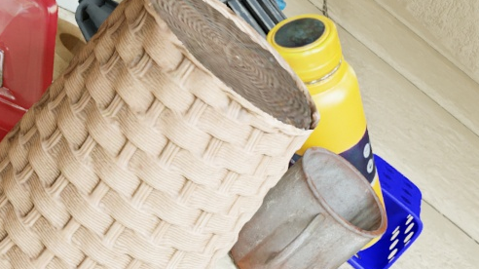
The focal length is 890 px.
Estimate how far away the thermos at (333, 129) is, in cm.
80.2
